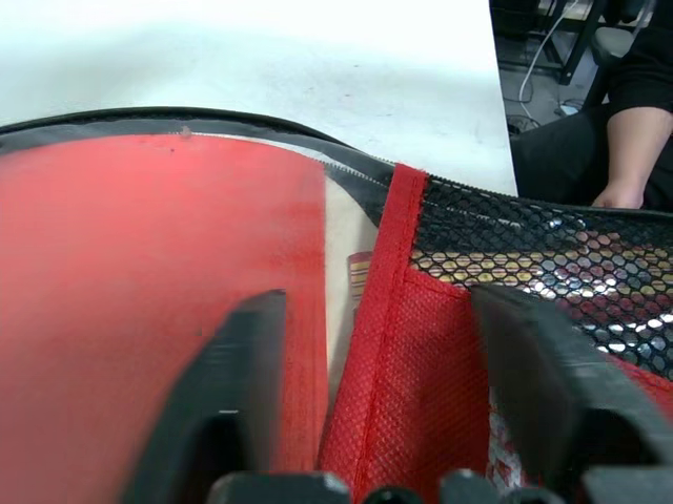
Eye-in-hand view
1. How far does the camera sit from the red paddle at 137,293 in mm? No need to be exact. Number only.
112
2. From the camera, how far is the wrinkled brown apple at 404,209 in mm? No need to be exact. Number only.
no wrinkled brown apple visible
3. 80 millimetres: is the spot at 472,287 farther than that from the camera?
yes
